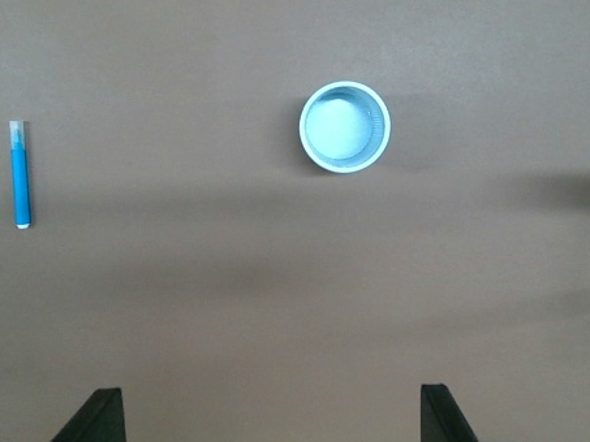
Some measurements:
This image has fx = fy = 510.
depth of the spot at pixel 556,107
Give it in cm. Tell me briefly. The distance from the camera to the spot at pixel 556,107 is 56.9 cm.
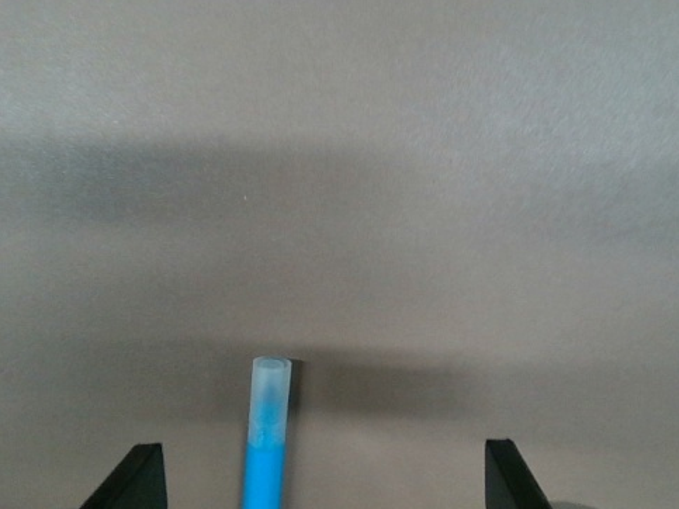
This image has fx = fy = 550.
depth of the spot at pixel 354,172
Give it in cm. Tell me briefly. The distance from the camera to the spot at pixel 354,172 is 20.7 cm.
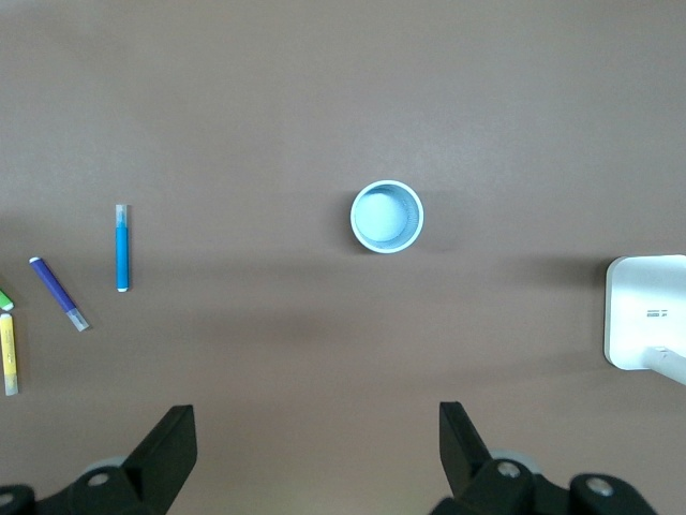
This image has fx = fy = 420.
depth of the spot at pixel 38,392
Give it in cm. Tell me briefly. The distance from the camera to the spot at pixel 38,392 is 66.5 cm.
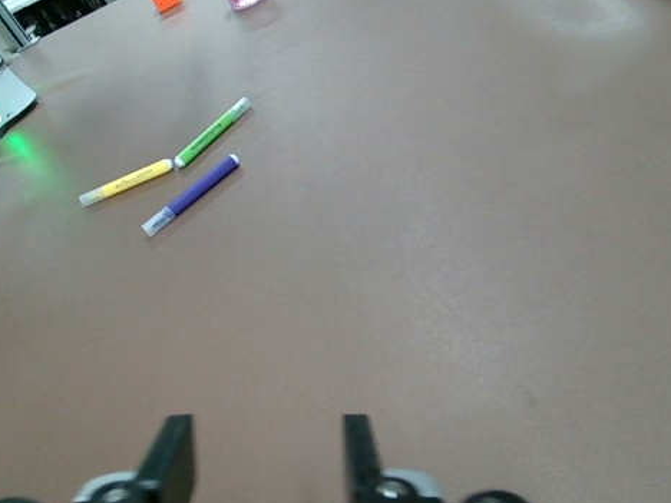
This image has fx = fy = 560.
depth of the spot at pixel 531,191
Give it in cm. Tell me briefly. The distance from the camera to the spot at pixel 531,191 is 43.7 cm.
